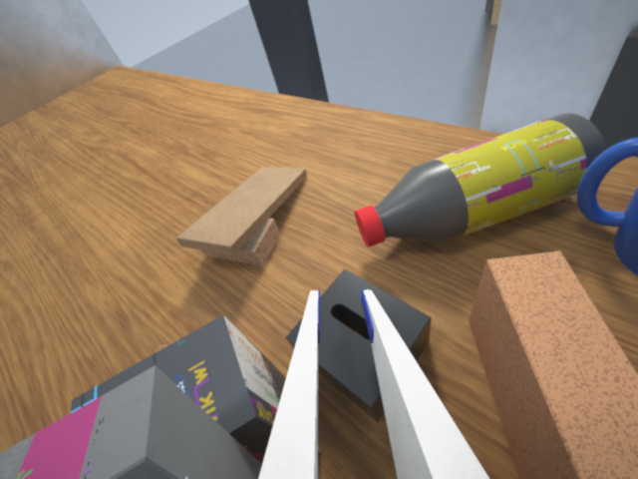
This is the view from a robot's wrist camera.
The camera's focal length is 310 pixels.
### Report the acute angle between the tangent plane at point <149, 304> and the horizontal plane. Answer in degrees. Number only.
0

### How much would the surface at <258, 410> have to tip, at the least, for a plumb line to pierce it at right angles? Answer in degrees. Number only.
90

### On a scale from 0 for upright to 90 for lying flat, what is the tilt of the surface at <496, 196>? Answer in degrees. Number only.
29

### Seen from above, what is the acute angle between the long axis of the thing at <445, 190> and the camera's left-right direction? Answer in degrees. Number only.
15

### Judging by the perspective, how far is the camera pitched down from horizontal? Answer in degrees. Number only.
48

